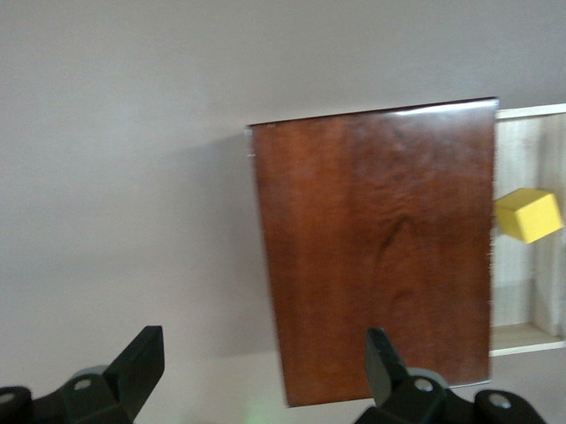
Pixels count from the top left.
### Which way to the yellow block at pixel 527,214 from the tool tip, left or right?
Should be right.

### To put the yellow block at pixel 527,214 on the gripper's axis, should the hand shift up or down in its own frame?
The gripper should go up.

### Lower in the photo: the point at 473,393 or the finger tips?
In the photo, the point at 473,393 appears lower than the finger tips.

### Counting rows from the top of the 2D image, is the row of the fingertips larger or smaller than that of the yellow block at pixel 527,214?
The row number is larger for the fingertips.

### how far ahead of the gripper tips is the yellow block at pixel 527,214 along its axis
Roughly 24.6 cm.

